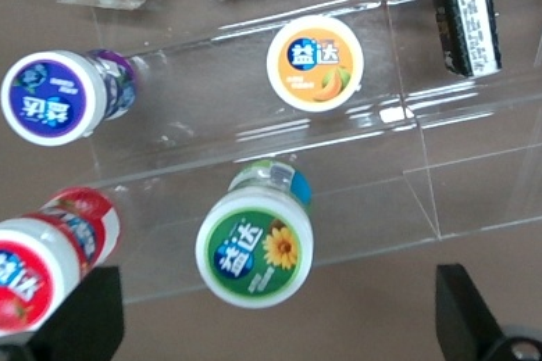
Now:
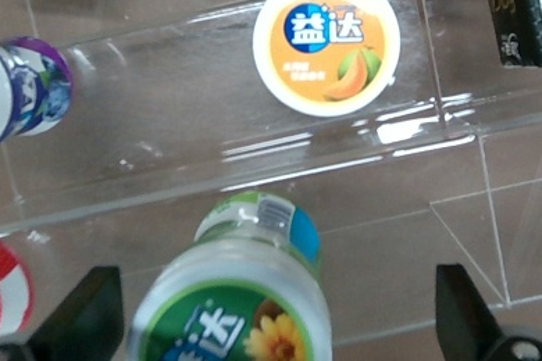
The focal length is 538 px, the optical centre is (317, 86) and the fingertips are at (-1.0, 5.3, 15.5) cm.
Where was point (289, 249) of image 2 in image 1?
[289, 194]
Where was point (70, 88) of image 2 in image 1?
[134, 86]
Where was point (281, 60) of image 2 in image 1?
[285, 74]
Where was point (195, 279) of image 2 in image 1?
[235, 207]
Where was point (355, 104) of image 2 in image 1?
[333, 104]
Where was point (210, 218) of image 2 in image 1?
[239, 177]
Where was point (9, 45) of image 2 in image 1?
[95, 57]
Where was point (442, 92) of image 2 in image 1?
[405, 89]
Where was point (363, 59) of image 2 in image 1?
[339, 74]
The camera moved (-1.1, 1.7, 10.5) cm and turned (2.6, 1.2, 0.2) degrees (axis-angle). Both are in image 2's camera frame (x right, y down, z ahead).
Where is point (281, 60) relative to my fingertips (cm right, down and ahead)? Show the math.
Same point in image 1: (285, 74)
Lens distortion: small
Without the rotation = (285, 74) rotated by (-2.6, -1.2, -0.2) degrees = (274, 99)
Parallax in y = 99 − 60 = 39 px
Pixels from centre = 99 − 86 = 13 px
Depth = (focal length × move down − pixels from centre × move ahead) / parallax = (538 × 1.7 − 13 × 10.5) / 39 = (914.6 − 136.5) / 39 = 778.1 / 39 = 20.0 cm
Right of the camera = (x − centre x) × depth / focal length = (281 − 317) × 20.0 / 538 = -1.3 cm
Down from the camera = (y − centre y) × depth / focal length = (60 − 86) × 20.0 / 538 = -1.0 cm
Offset = (right, down, depth) − fingertips = (-1.3, -1.0, 20.0) − (-1.0, 5.3, 15.5) = (-0.3, -6.3, 4.5) cm
Between the fingers? no
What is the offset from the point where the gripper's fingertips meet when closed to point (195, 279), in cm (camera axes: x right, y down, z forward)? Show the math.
Same point in image 1: (235, 207)
Lens distortion: small
Without the rotation = (235, 207) rotated by (-2.6, -1.2, -0.2) degrees = (223, 234)
Parallax in y = 234 − 279 = -45 px
Pixels from centre = 234 − 86 = 148 px
Depth = (focal length × move down − pixels from centre × move ahead) / parallax = (538 × 1.7 − 148 × 10.5) / (-45) = (914.6 − 1554) / (-45) = -639.4 / (-45) = 14.2 cm
Right of the camera = (x − centre x) × depth / focal length = (195 − 317) × 14.2 / 538 = -3.2 cm
Down from the camera = (y − centre y) × depth / focal length = (279 − 86) × 14.2 / 538 = 5.1 cm
Offset = (right, down, depth) − fingertips = (-3.2, 5.1, 14.2) − (-1.0, 5.3, 15.5) = (-2.2, -0.2, -1.3) cm
Between the fingers? maybe
